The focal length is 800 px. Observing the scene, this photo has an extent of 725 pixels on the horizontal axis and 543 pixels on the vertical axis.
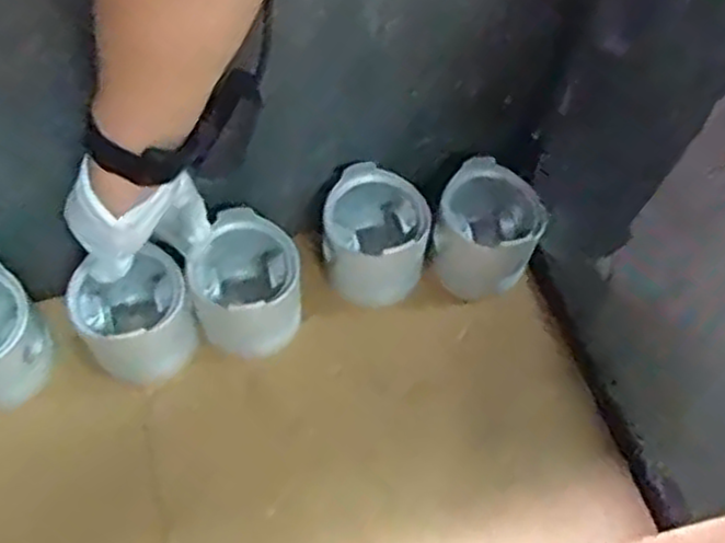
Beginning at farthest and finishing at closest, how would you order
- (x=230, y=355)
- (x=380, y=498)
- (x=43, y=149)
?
(x=230, y=355) → (x=380, y=498) → (x=43, y=149)

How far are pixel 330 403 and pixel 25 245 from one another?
0.265 meters

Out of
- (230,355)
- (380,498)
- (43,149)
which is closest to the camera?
(43,149)

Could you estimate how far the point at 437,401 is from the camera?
0.640 metres

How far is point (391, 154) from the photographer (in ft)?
2.147

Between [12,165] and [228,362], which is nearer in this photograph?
[12,165]

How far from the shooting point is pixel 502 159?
0.653 metres

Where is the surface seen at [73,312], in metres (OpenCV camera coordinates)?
(-0.213, 0.029, 0.596)

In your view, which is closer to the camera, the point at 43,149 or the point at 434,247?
the point at 43,149

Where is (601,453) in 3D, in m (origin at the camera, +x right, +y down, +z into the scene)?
(0.180, 0.136, 0.612)

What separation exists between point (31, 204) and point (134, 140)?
188 millimetres

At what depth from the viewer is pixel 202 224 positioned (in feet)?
1.893

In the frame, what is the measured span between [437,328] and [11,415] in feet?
1.149

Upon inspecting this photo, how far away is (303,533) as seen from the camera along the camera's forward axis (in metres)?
0.594

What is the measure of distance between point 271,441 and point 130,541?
123mm

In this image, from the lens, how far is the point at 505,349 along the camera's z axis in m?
0.654

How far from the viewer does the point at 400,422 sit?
0.635 metres

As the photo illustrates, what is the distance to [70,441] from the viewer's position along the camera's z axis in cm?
65.2

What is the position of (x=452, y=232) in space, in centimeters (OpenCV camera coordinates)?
(7.4, -3.3, 65.6)

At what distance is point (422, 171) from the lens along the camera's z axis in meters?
0.677

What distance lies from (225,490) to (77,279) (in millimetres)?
192

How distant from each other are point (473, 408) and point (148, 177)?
0.314 meters

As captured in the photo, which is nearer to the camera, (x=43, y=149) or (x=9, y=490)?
(x=43, y=149)
